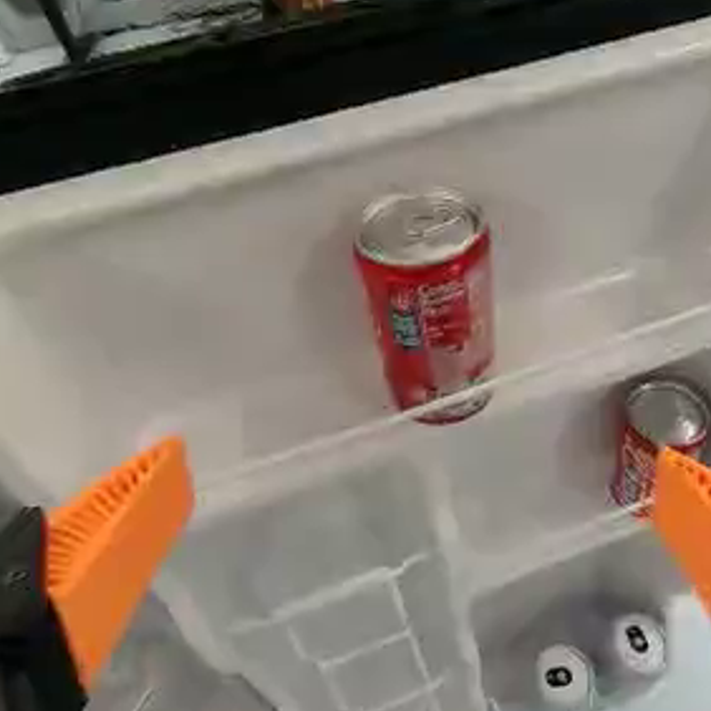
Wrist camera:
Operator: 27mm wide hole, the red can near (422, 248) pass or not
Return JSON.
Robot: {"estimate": false}
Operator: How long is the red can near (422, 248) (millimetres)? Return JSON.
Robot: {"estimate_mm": 90}
